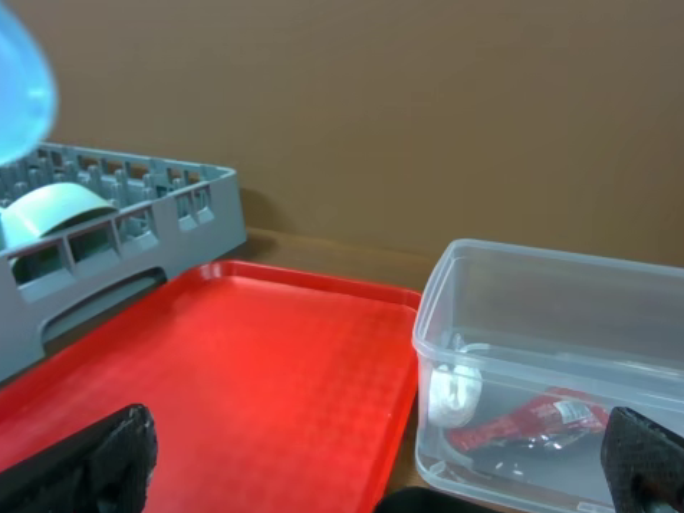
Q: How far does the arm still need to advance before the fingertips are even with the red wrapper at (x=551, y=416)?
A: For the fingertips to be even with the red wrapper at (x=551, y=416), the arm must advance 15.7 cm.
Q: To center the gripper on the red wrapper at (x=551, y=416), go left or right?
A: In this image, the red wrapper at (x=551, y=416) sits on the gripper's right.
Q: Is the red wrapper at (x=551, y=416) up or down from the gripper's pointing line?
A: In gripper coordinates, the vertical direction toward the red wrapper at (x=551, y=416) is down.
